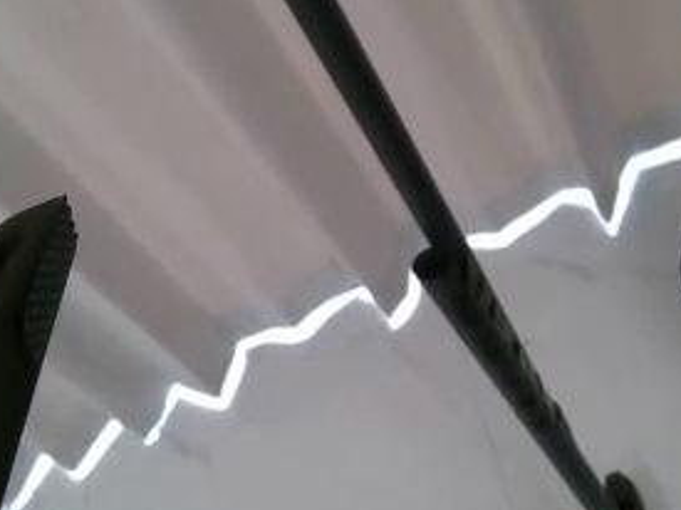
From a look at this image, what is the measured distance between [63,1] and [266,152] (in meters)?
0.36

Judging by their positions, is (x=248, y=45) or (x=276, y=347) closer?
(x=248, y=45)

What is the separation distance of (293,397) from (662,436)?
0.62m

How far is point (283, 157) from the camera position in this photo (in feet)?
4.09

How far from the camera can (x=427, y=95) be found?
4.121 feet

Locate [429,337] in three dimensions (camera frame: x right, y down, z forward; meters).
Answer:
(0.151, 0.143, 1.394)

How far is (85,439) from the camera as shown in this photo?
156.0cm

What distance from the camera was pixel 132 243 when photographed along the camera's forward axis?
4.459 feet

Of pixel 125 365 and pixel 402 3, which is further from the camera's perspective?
pixel 125 365

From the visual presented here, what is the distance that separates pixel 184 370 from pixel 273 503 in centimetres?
31.6

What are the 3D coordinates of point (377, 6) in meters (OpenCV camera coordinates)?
(0.051, -0.355, 1.142)

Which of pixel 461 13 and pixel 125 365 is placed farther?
pixel 125 365

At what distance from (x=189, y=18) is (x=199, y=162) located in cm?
25.0

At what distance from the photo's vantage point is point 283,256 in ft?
4.68

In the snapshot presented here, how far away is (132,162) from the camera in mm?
1249

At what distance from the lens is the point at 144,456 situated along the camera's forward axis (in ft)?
4.97

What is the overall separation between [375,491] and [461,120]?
60.3 cm

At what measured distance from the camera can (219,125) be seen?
119.2 cm

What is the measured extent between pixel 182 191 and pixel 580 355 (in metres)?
0.68

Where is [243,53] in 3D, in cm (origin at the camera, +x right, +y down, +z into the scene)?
(-14.1, -29.1, 115.1)

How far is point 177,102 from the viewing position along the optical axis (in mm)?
1171
